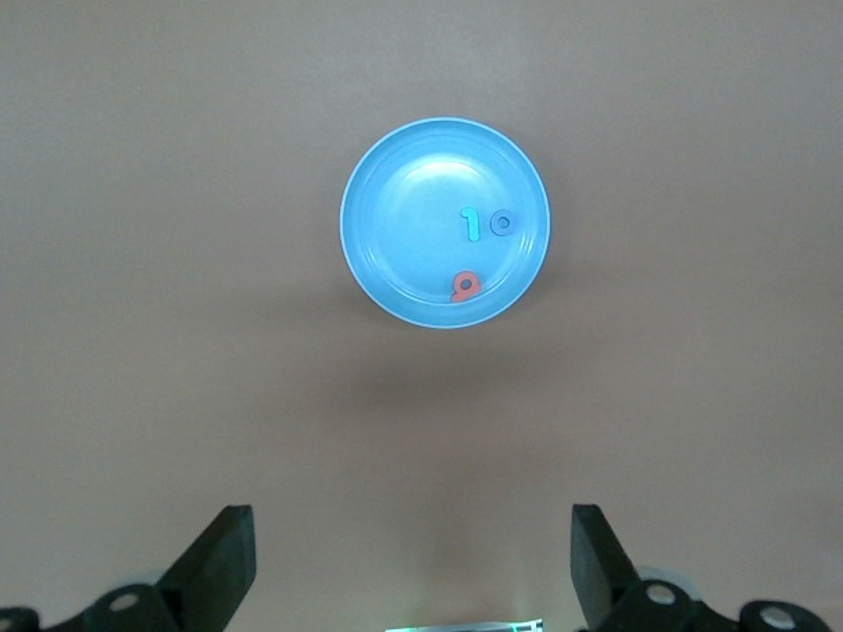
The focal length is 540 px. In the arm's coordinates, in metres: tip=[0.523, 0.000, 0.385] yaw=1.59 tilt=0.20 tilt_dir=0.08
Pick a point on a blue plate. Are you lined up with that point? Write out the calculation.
Blue plate: at (446, 209)
Where the gripper would land: (432, 263)
Gap right in the image ≈ 0.016 m
Gap up in the image ≈ 0.054 m
Image right, in the arm's axes = (cos(yaw), sin(yaw)) = (cos(1.59), sin(1.59)) = (-0.019, 1.000)
Image up, in the arm's axes = (-sin(yaw), cos(yaw)) = (-1.000, -0.019)
Move = gap right · image right + gap up · image up = 0.016 · (-0.019, 1.000) + 0.054 · (-1.000, -0.019) = (-0.054, 0.015) m
New position = tip + move = (0.523, 0.000) + (-0.054, 0.015) = (0.469, 0.015) m
Distance to move = √((-0.054)² + 0.015²) = 0.056 m
Lined up (within 0.02 m)? 0.056 ≥ 0.02, so no
